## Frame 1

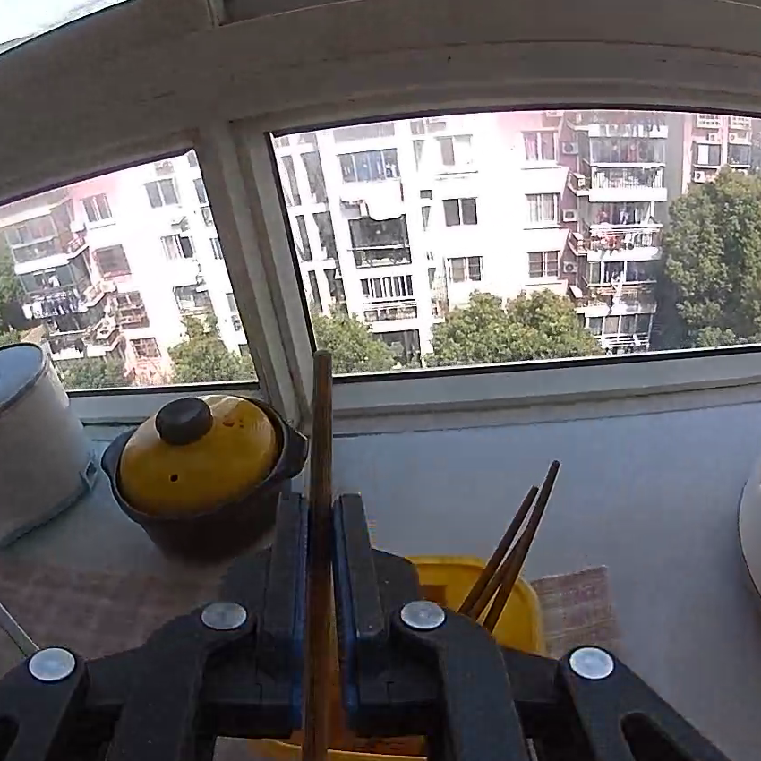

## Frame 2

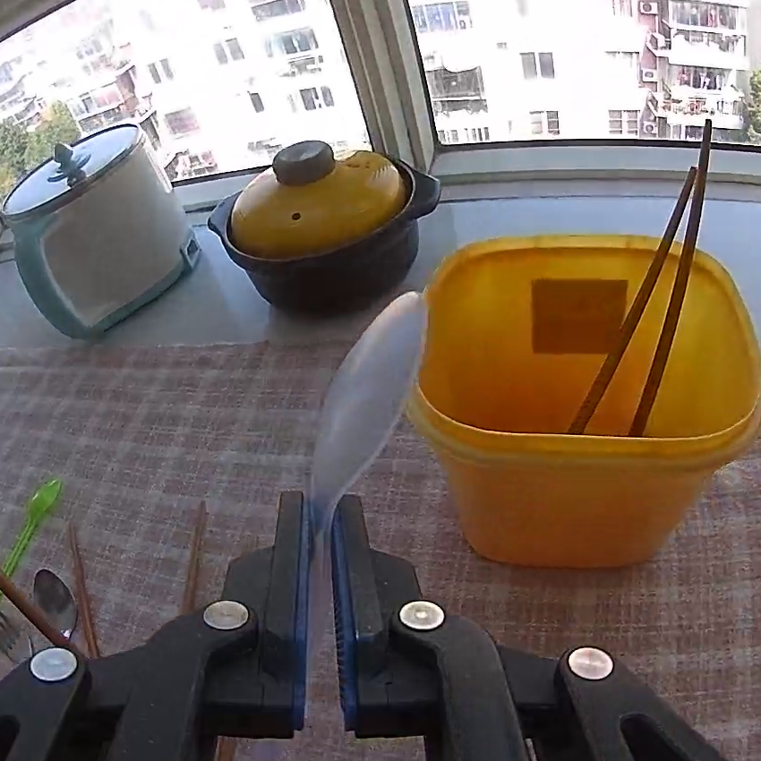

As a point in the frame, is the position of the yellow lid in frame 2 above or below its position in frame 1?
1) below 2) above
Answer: 2
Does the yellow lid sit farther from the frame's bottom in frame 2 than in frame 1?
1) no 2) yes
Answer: 2
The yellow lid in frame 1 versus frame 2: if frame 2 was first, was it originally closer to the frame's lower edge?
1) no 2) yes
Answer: 1
